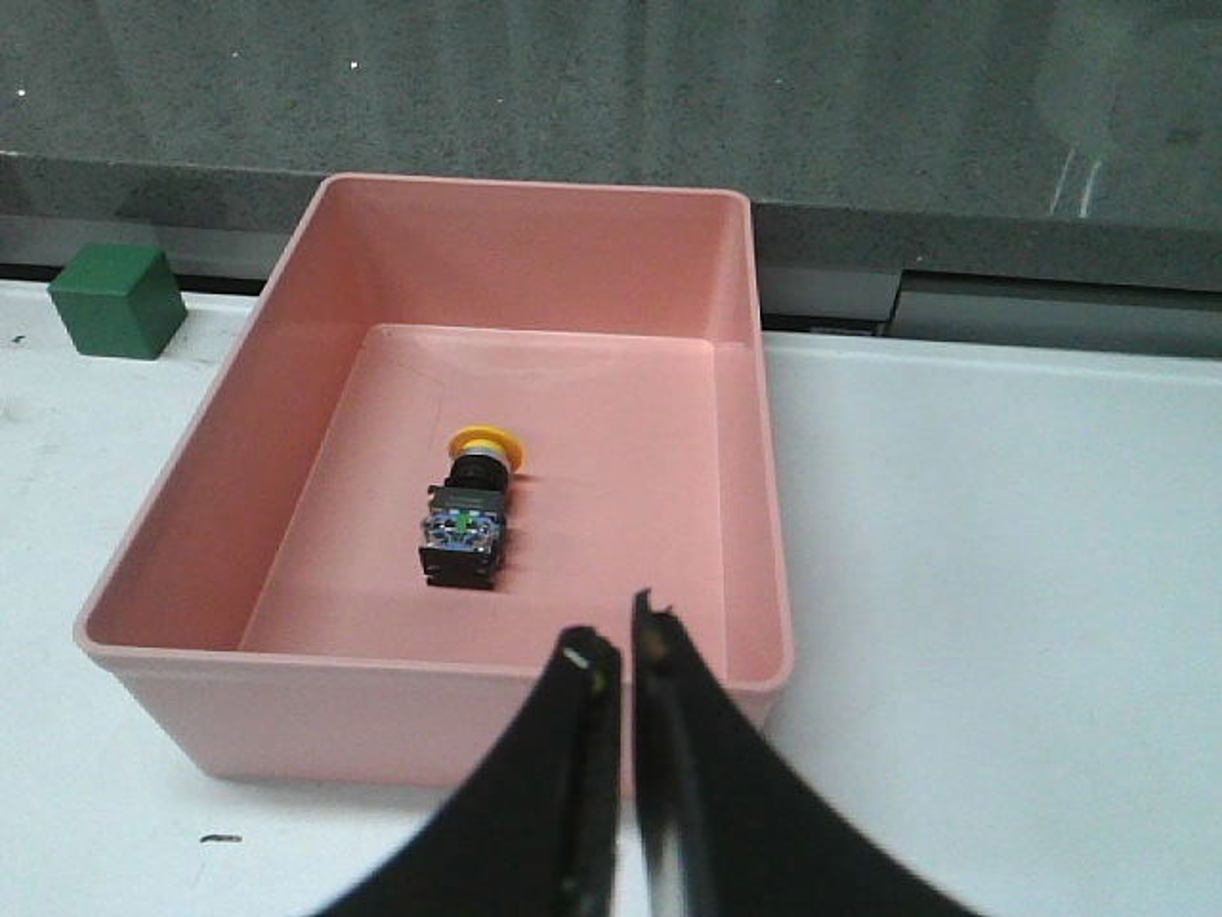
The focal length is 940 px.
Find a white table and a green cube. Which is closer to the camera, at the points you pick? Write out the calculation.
White table: at (993, 554), depth ≈ 47.3 cm
Green cube: at (117, 300), depth ≈ 53.9 cm
Comparison: 47.3 < 53.9
Answer: white table
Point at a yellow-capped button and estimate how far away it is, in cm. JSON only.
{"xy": [468, 512], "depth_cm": 43.9}
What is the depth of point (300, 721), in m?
0.337
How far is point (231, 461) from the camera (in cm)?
41.2
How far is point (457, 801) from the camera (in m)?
0.076
